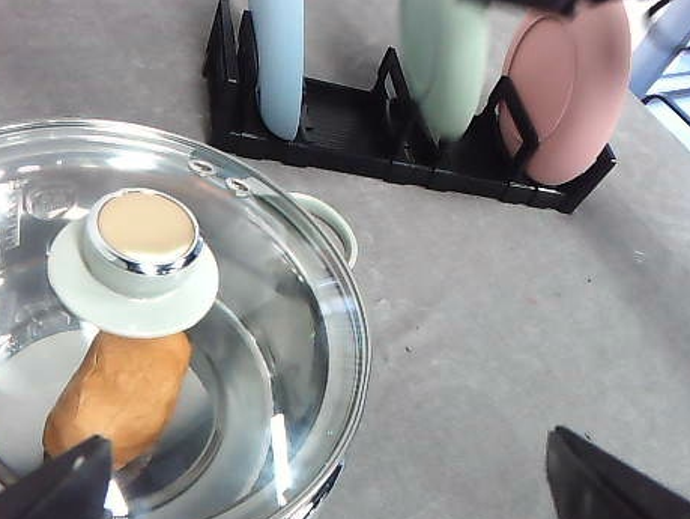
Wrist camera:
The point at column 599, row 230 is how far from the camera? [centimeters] 76.6 cm
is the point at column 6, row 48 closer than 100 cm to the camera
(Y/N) Y
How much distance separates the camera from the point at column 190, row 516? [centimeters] 37.4 cm
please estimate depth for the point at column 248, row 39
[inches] 23.9 in
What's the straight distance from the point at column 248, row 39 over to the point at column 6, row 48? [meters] 0.213 m
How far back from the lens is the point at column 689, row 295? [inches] 29.4 in
